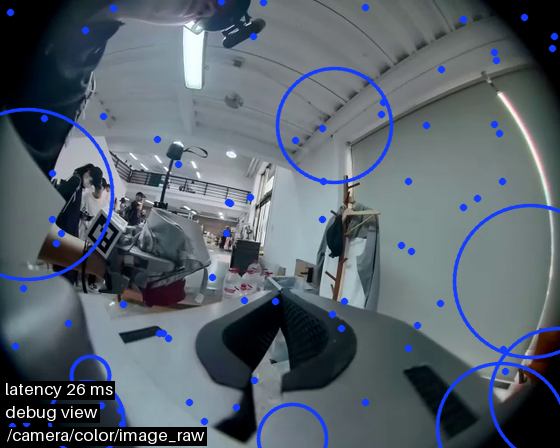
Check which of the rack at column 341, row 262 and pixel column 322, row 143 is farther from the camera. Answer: pixel column 322, row 143
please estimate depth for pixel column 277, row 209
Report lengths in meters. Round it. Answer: 3.2
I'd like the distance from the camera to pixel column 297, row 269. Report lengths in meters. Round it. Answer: 1.8
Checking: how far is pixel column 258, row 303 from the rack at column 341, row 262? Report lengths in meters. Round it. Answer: 0.8
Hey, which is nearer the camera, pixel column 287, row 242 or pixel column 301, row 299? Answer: pixel column 301, row 299
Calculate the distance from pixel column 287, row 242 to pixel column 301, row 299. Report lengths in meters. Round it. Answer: 2.3
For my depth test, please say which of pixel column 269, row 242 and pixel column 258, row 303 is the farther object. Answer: pixel column 269, row 242
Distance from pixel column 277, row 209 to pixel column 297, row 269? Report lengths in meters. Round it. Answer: 1.7
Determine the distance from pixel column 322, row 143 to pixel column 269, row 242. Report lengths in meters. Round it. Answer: 2.4
